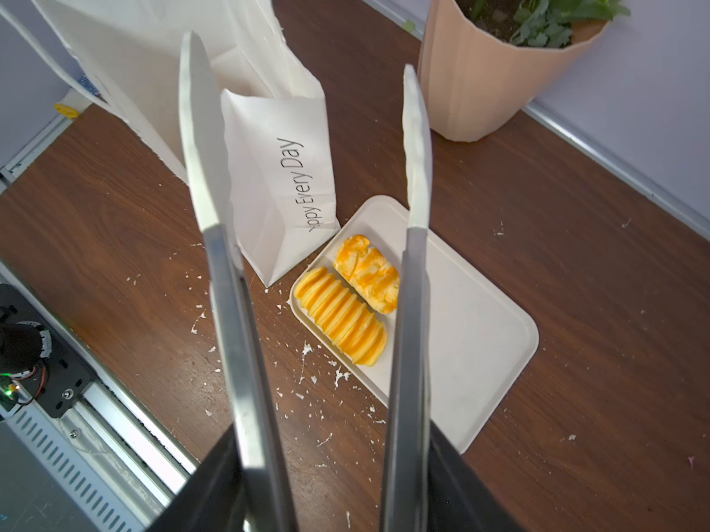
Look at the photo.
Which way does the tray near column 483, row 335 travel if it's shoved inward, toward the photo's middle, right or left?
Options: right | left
left
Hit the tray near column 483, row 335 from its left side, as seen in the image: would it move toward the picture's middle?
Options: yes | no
no
